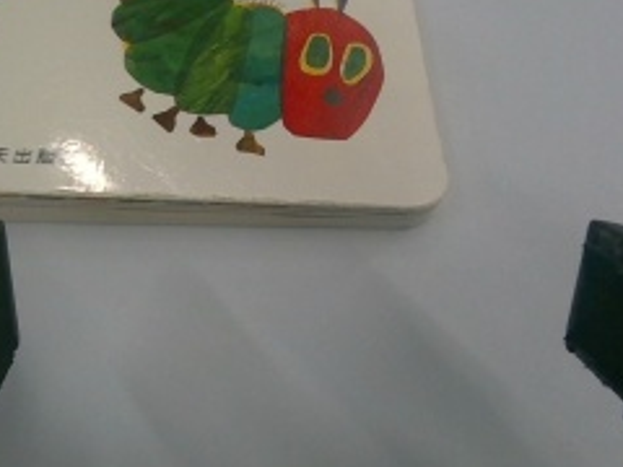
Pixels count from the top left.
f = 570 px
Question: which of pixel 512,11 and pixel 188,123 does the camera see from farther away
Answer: Pixel 512,11.

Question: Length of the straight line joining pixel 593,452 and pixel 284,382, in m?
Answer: Approximately 0.065 metres.

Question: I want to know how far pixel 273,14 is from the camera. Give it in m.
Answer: Approximately 0.151 metres.

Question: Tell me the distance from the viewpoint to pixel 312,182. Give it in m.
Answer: Approximately 0.131 metres.

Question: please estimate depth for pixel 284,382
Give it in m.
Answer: Approximately 0.122 metres.

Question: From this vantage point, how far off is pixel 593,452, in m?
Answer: Approximately 0.126 metres.

